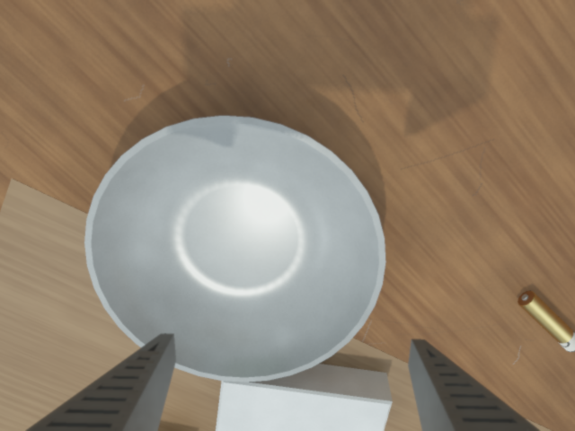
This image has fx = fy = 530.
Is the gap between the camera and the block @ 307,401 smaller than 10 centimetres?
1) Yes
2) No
2)
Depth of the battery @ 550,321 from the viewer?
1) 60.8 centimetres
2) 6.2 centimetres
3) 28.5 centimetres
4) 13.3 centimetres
3)
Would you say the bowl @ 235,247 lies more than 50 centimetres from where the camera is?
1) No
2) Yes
1)
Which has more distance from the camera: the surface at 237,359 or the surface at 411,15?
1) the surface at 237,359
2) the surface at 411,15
1)
